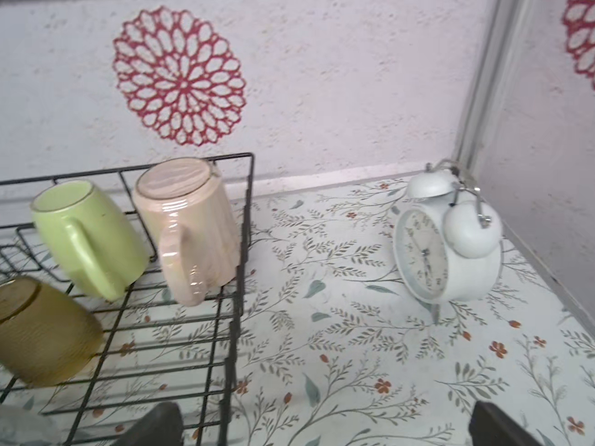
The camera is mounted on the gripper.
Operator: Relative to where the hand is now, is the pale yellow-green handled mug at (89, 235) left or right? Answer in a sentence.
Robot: To reach the pale yellow-green handled mug at (89, 235), the hand has to go left.
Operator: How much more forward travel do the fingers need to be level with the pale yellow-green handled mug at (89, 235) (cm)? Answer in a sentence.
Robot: The axial distance from the jaws to the pale yellow-green handled mug at (89, 235) is 22.2 cm.
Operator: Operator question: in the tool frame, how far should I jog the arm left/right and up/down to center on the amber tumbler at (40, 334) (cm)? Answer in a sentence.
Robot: The sideways and vertical offset from the gripper's axis to the amber tumbler at (40, 334) is 23.8 cm left and 9.0 cm down.
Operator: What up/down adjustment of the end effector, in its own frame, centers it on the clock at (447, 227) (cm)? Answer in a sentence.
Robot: The up/down offset of the clock at (447, 227) from the tool axis, in the gripper's frame, is 2.1 cm down.
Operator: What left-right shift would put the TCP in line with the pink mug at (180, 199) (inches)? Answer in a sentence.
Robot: Centering the tool tip on the pink mug at (180, 199) calls for a sideways translation of 5.2 in left.
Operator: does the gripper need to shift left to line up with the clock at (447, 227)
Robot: no
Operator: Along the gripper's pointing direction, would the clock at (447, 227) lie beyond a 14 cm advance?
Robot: yes
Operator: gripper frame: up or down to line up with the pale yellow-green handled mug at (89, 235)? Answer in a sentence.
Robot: In gripper coordinates, pointing straight at the pale yellow-green handled mug at (89, 235) requires the gripper to move down.
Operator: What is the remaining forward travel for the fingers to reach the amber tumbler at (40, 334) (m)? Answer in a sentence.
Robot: Along the tool axis, the amber tumbler at (40, 334) sits beyond the tool tip by 0.139 m.
